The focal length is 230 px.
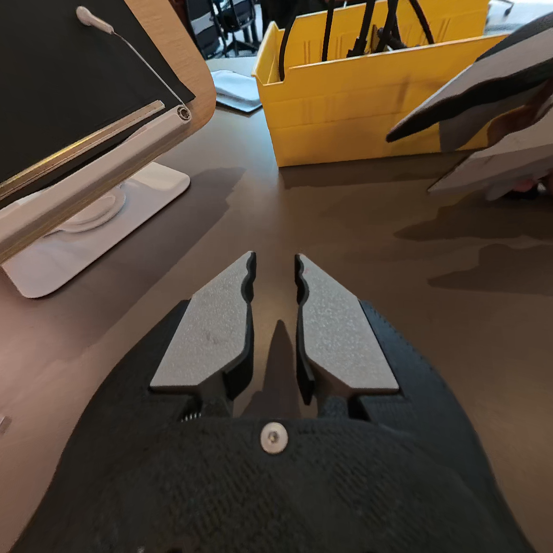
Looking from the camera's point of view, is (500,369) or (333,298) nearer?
(333,298)

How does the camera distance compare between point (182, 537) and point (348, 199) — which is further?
point (348, 199)

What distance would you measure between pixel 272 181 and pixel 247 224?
7.9 cm

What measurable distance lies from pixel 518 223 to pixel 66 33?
400 millimetres

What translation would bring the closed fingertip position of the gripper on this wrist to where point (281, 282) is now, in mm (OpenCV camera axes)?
(5, 20, 53)

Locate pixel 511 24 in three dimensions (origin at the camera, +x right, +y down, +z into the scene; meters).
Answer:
(2.536, -2.716, 2.502)

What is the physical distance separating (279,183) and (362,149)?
0.105m

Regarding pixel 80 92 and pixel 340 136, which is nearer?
pixel 80 92

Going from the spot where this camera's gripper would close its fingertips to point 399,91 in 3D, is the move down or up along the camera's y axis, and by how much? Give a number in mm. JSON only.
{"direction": "up", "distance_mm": 162}

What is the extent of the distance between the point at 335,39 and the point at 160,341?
1.527 feet

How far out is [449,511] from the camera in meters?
0.041

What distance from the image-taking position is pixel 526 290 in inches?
6.71

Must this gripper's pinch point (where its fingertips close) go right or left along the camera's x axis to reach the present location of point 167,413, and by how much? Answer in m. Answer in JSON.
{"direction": "left", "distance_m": 0.027}

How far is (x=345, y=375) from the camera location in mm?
67

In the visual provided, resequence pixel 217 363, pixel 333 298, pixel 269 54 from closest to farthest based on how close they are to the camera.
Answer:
pixel 217 363, pixel 333 298, pixel 269 54

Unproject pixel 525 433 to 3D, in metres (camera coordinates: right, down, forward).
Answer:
(0.136, 0.086, 0.127)

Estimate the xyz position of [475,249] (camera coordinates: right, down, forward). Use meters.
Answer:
(0.168, -0.023, 0.196)

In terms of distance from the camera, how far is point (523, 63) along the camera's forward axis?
14.1 cm

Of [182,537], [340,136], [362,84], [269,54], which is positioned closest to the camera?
[182,537]

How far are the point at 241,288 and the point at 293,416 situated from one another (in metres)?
0.100

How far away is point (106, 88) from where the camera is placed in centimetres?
19.4

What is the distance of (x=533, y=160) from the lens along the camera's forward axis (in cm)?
12.5

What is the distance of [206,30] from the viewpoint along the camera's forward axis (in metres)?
2.089

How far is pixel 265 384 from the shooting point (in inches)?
6.34

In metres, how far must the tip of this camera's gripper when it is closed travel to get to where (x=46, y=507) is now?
0.131

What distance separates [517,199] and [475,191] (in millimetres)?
33

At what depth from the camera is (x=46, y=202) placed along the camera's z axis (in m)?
0.161
